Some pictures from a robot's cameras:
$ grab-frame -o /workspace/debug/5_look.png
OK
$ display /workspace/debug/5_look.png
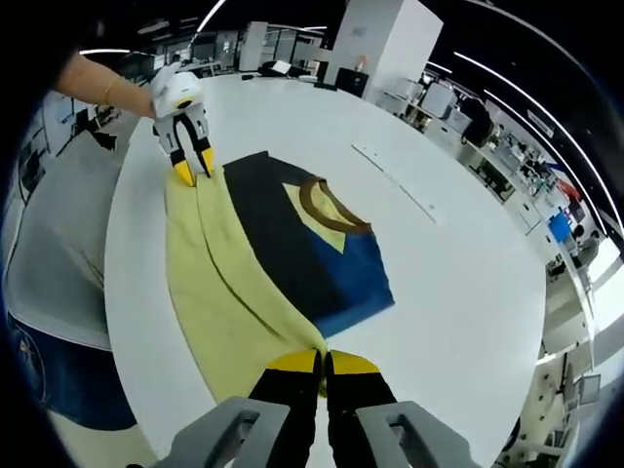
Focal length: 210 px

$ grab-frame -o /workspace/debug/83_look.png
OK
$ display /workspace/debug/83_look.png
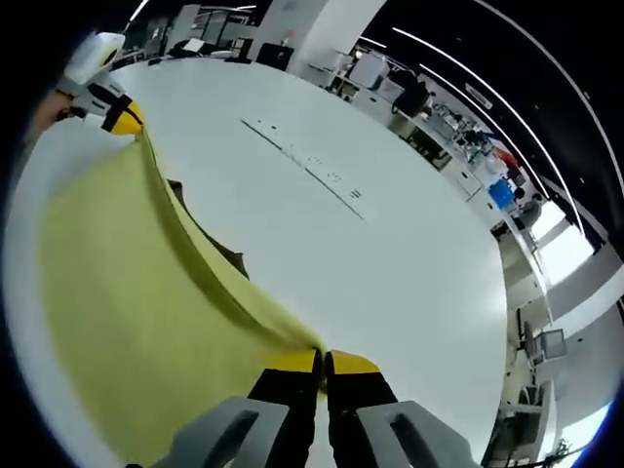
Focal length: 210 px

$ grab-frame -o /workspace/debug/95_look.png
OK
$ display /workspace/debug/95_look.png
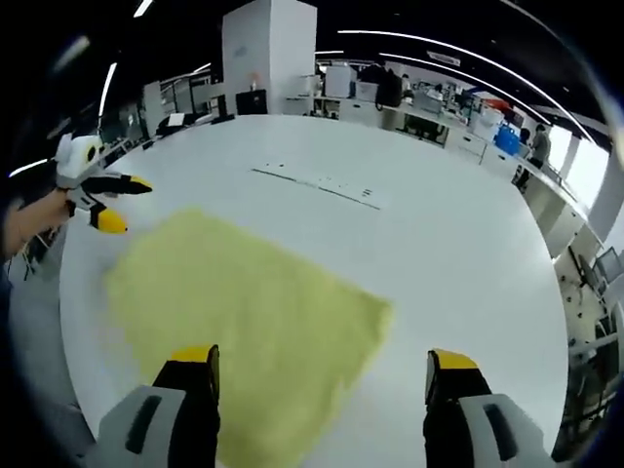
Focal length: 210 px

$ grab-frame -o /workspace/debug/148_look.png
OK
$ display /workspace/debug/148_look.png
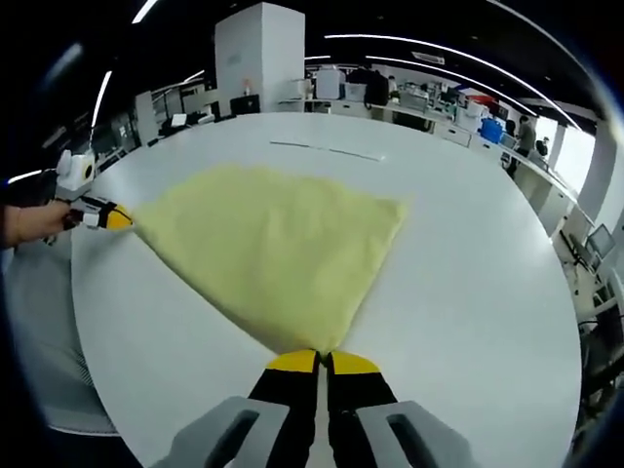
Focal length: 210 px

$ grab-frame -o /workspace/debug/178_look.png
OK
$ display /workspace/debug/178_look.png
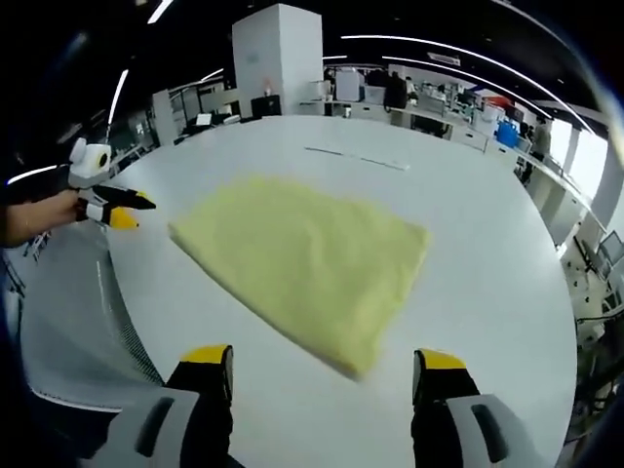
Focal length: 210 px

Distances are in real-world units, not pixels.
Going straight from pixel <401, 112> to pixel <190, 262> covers 280.9 centimetres.
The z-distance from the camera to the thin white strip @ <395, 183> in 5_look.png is 41.6 centimetres.
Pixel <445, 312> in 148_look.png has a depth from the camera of 15.2 centimetres.
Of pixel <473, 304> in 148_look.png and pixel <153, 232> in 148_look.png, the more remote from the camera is pixel <153, 232> in 148_look.png.
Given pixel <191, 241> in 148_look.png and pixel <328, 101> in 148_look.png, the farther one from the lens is pixel <328, 101> in 148_look.png.
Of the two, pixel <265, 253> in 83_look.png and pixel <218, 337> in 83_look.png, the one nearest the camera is pixel <218, 337> in 83_look.png.
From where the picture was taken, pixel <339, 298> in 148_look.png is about 16.1 centimetres away.
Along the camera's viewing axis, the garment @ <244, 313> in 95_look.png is 19.1 centimetres out.
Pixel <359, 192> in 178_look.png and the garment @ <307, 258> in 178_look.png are 17.9 centimetres apart.
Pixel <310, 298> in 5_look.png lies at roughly 22.4 centimetres from the camera.
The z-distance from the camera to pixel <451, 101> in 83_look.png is 355.0 centimetres.
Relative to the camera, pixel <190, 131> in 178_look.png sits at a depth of 112.8 centimetres.
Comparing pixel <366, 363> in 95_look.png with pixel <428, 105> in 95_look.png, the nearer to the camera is pixel <366, 363> in 95_look.png.
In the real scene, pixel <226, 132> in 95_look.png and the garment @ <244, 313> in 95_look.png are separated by 84.3 centimetres, point to point.
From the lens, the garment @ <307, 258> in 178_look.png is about 25.0 centimetres away.
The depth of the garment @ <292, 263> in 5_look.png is 24.5 centimetres.
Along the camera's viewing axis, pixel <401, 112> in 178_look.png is 204.0 centimetres out.
